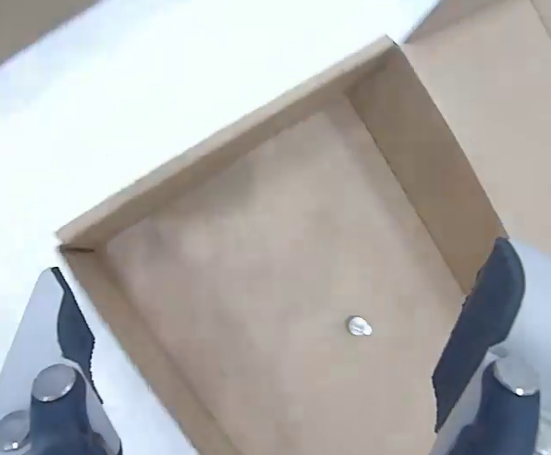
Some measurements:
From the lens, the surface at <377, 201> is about 30.9 cm away.
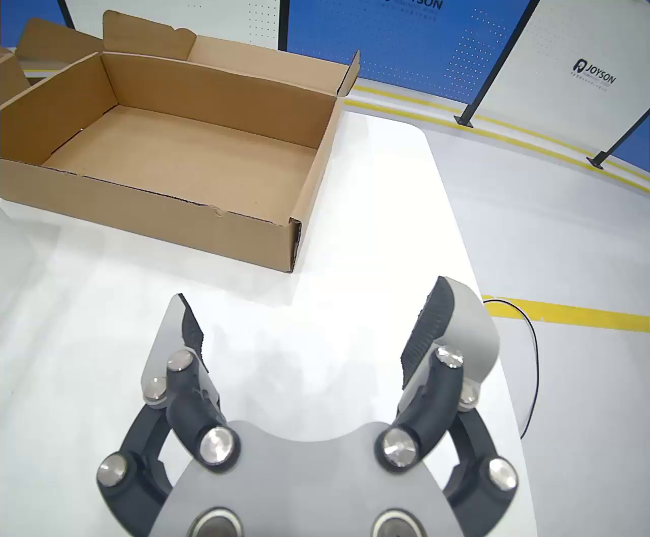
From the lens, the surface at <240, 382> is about 17.6 cm away.
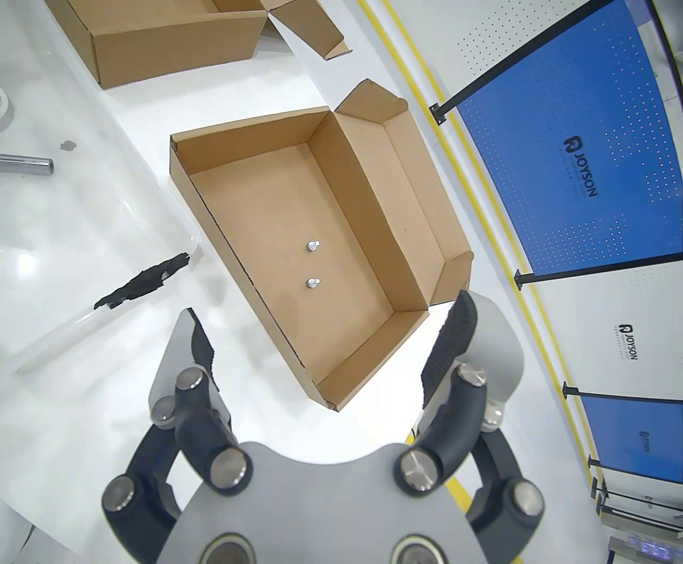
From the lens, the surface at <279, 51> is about 39.2 cm away.
